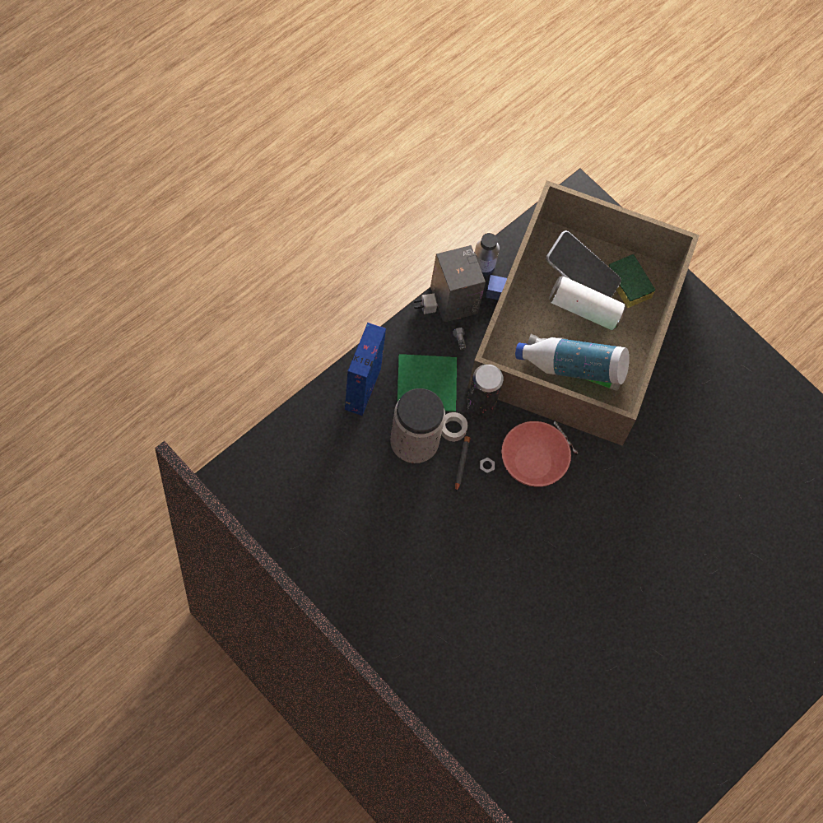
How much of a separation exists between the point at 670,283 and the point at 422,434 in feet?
2.054

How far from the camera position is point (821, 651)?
2.694 meters

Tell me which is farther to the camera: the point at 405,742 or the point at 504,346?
the point at 504,346

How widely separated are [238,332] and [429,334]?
3.096ft

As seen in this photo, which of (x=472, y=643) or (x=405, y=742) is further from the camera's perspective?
(x=472, y=643)

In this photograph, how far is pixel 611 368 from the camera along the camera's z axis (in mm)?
2712

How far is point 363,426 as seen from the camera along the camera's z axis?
279.9 centimetres

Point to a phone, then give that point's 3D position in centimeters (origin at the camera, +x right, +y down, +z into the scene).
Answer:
(582,265), at (31.5, -27.0, 287.5)

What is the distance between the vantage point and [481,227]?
3.874m

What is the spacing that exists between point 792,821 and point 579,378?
1.224 meters

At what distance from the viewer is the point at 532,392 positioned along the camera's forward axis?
2762mm

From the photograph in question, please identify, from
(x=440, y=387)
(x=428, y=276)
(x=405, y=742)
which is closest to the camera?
(x=405, y=742)

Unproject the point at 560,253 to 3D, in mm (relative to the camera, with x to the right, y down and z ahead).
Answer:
(274, -289, 2858)

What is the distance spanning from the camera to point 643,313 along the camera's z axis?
2.928 meters

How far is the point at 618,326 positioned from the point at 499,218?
1.041 meters

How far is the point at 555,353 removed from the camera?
9.040 ft

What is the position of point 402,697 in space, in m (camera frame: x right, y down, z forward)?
(-0.016, 0.480, 2.610)

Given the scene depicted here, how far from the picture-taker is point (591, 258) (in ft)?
9.461
